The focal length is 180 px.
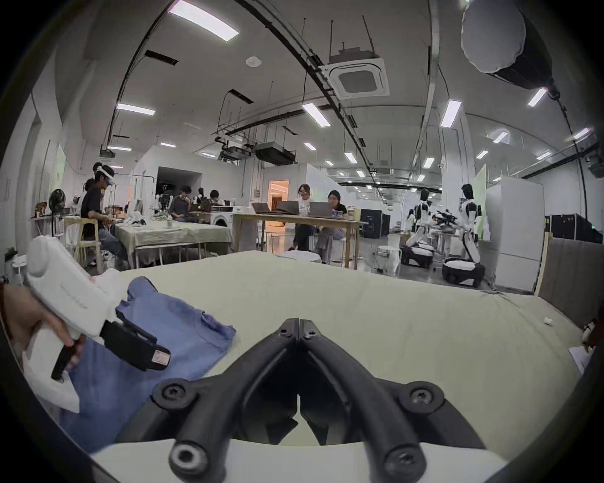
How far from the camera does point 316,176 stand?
773.9cm

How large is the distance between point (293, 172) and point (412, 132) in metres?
5.38

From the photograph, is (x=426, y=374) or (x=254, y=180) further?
(x=254, y=180)

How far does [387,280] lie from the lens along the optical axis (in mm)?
796

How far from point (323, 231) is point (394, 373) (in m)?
2.36

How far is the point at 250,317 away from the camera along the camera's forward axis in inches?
16.84

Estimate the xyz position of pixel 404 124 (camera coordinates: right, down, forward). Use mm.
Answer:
(3958, -4545, 5223)

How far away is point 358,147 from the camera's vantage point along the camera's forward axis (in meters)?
5.95

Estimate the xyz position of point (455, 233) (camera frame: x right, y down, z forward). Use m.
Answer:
(2.844, -0.159, 2.513)

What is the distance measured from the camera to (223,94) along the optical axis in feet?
15.02

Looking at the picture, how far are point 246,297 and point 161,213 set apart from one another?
3.20m

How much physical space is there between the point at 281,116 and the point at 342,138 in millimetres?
4140

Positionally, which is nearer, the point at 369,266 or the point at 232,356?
the point at 232,356

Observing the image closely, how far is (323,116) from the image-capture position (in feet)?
12.37

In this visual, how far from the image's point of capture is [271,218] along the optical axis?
6.816 ft

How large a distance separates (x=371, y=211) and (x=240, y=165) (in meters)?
6.46

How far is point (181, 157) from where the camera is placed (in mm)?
5240

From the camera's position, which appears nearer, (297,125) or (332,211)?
(332,211)

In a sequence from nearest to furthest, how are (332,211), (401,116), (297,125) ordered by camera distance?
(332,211), (401,116), (297,125)

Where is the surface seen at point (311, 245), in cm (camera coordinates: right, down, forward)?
(13.8, 5.6, 270.3)

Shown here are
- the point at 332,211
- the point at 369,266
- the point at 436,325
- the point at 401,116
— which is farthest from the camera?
the point at 401,116

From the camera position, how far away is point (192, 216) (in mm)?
3184

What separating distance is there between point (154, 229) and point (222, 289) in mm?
1274
